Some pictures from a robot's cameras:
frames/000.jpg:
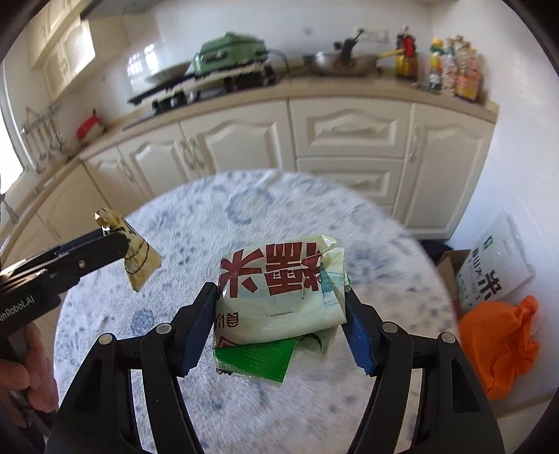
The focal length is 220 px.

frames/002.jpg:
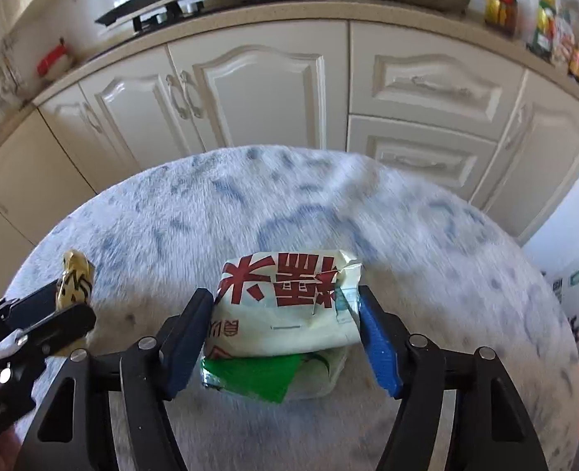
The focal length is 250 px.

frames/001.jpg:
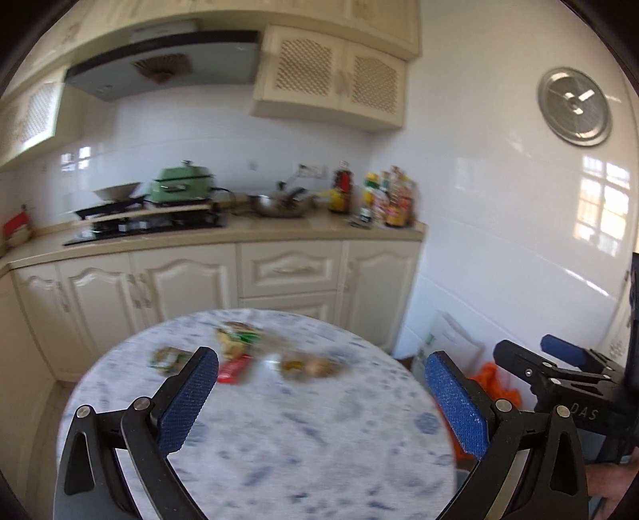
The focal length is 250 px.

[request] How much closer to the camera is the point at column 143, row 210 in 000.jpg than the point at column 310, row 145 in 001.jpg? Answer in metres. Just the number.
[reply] 0.891
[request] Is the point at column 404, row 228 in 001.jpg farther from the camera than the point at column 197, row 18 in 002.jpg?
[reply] yes
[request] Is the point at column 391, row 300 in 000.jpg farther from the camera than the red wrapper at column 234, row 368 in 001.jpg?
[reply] no
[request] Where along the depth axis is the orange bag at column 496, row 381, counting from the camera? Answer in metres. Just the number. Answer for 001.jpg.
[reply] 0.642
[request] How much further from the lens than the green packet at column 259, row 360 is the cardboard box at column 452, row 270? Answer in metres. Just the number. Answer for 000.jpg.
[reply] 0.551
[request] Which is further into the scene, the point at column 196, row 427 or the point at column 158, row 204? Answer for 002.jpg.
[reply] point at column 158, row 204
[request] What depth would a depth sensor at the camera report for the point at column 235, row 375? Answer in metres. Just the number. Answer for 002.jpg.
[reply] 0.088
